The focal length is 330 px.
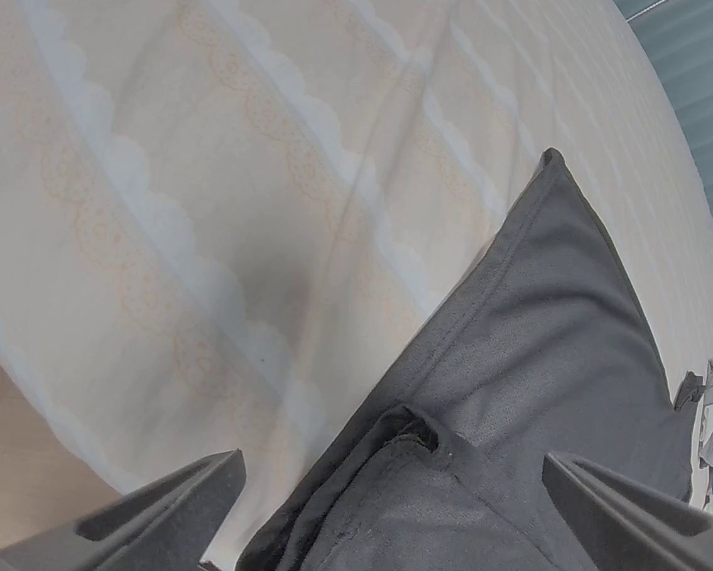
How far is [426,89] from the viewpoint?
0.169 metres

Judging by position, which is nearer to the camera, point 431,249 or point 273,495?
point 273,495

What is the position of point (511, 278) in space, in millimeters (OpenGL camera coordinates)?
(86, 5, -170)

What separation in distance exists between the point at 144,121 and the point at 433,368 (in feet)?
0.513

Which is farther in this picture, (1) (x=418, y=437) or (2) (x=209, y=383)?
(1) (x=418, y=437)

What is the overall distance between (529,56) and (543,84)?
3.0 cm

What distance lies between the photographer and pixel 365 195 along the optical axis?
0.140 meters

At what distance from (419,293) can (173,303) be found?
4.00 inches

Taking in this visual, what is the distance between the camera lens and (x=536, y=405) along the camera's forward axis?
0.167m

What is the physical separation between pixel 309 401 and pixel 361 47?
0.175 meters

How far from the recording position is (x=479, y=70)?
0.196 meters

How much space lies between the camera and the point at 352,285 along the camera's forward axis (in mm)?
134

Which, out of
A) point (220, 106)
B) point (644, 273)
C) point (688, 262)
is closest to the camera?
point (220, 106)

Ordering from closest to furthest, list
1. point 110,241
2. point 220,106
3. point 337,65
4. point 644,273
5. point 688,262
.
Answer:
point 110,241 → point 220,106 → point 337,65 → point 644,273 → point 688,262

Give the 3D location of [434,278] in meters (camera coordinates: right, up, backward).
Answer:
(0.037, 0.003, -0.153)

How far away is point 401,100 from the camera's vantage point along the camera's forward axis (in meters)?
0.156

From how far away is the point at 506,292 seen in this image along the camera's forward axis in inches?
6.57

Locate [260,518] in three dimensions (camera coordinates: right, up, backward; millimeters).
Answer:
(-39, -88, -106)

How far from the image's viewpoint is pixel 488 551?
0.441 ft

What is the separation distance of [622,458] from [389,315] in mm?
275

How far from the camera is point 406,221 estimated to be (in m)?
0.150

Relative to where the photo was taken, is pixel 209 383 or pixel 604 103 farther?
pixel 604 103

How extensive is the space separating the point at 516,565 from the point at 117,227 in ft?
0.857
